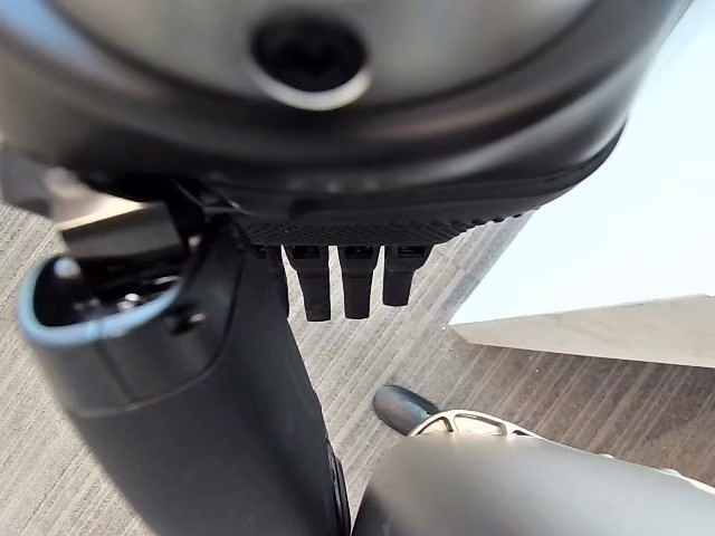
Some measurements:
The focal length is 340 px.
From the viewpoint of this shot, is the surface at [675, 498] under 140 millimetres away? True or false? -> True
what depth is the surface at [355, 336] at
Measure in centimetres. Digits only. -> 64.0
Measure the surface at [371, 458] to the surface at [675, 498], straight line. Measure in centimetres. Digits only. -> 63.1
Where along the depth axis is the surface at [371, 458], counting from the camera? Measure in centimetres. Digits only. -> 62.6
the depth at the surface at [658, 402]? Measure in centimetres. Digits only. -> 58.0
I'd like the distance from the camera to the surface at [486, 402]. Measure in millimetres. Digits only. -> 610
